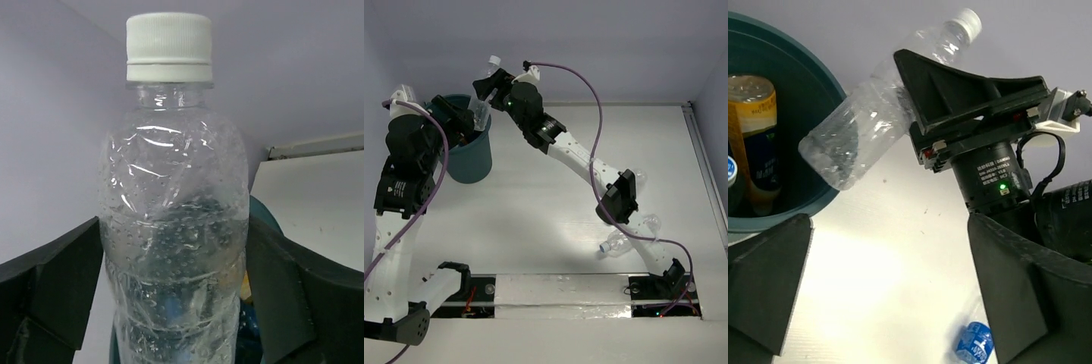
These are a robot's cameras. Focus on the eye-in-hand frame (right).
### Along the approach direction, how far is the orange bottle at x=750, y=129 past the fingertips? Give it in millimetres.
192mm

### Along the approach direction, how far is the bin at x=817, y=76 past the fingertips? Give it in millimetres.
242mm

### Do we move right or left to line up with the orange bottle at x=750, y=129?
Left

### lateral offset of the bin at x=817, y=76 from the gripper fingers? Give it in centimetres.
Left: 9.1cm

